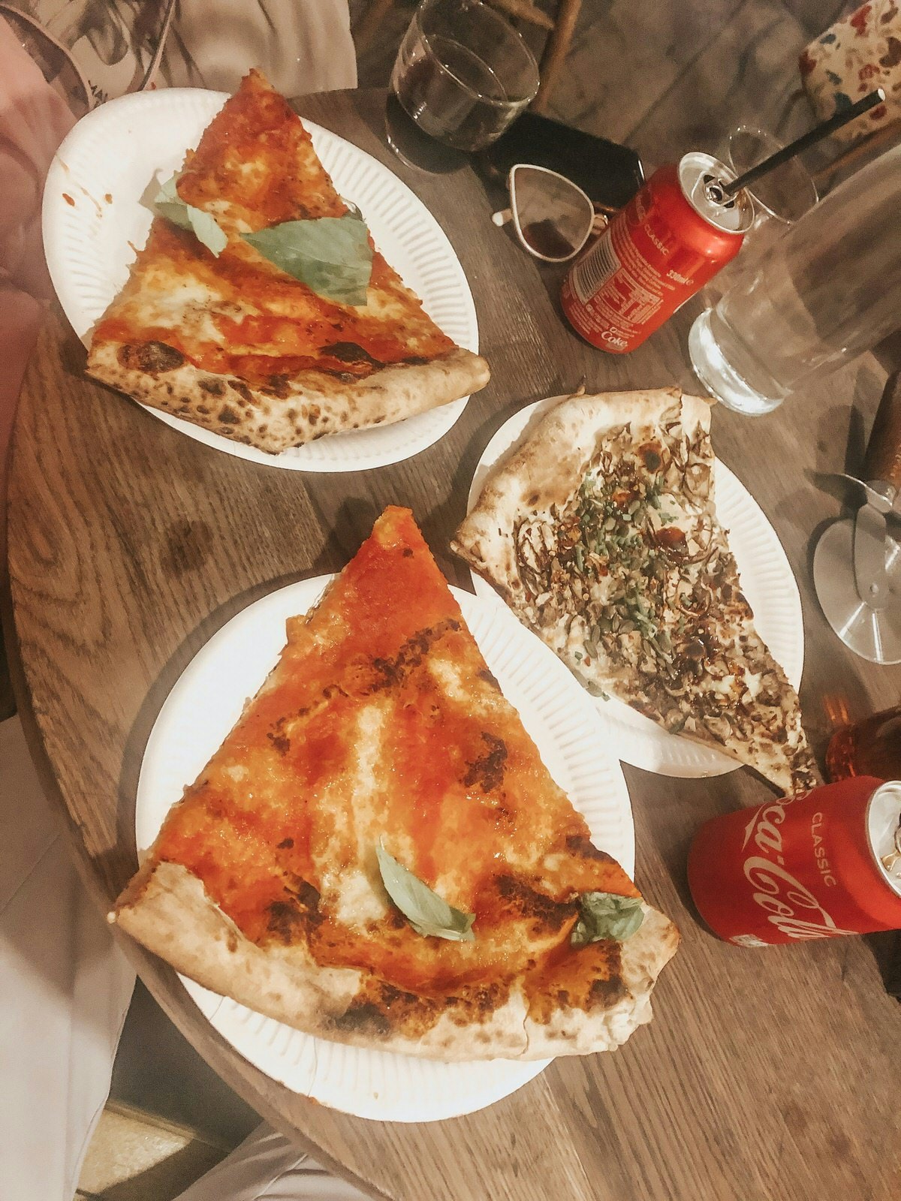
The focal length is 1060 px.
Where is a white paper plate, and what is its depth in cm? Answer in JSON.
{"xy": [221, 711], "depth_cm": 43.3}
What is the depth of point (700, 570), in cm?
58.4
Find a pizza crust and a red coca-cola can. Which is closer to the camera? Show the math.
Pizza crust: at (330, 992), depth ≈ 41.1 cm
Red coca-cola can: at (656, 252), depth ≈ 55.0 cm
Compare the depths: 41.1 < 55.0
Closer to the camera: pizza crust
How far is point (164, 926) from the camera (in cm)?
38.5
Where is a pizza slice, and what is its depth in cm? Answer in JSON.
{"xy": [399, 844], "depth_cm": 45.4}
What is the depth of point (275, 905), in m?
0.423
